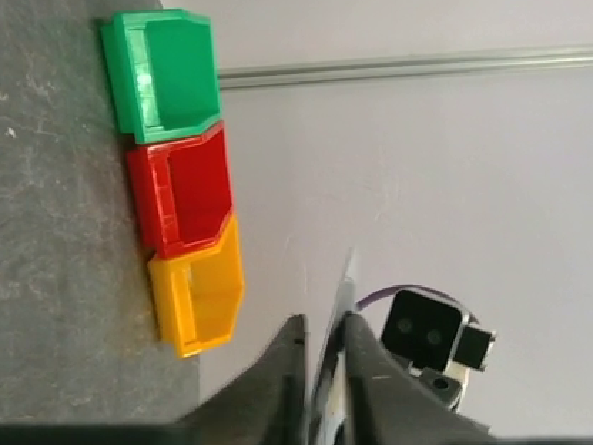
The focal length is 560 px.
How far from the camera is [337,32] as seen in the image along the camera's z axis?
3.031 feet

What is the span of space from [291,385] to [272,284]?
799 millimetres

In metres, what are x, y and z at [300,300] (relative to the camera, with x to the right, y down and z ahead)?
(0.006, 0.124, 0.884)

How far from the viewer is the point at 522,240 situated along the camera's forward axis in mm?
895

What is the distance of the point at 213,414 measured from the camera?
8.3cm

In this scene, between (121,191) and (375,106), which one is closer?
(121,191)

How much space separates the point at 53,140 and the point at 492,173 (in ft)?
2.34

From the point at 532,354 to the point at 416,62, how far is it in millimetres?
531

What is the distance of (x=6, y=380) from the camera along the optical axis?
0.35 meters

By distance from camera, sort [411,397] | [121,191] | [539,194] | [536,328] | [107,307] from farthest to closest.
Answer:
1. [539,194]
2. [536,328]
3. [121,191]
4. [107,307]
5. [411,397]

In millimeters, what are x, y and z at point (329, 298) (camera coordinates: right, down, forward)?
(54, 122, 883)

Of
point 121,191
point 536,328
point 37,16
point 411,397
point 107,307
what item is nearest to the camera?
point 411,397

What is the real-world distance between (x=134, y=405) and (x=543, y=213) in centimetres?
69.9

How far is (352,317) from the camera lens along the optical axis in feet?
0.47

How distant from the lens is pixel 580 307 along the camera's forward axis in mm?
855

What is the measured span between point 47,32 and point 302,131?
569 millimetres

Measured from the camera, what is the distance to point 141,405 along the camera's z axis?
0.57 meters

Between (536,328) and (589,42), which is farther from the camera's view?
(589,42)

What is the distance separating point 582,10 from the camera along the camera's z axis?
904 mm

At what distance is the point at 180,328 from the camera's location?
2.038ft

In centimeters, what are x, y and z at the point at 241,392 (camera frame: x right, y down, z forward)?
(-0.9, 2.9, 9.3)

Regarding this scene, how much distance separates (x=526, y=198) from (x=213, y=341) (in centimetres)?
57.8

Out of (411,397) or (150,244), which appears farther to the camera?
(150,244)
